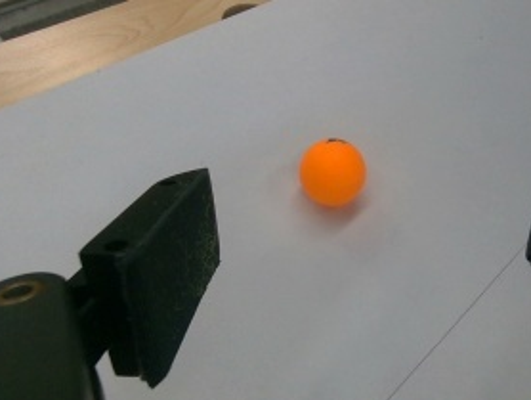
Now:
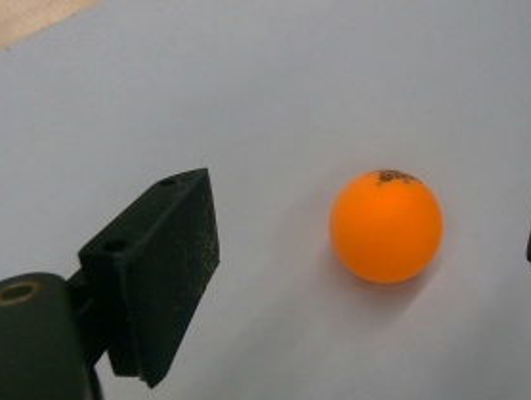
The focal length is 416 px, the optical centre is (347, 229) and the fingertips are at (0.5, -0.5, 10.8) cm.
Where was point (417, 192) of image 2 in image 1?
[349, 150]
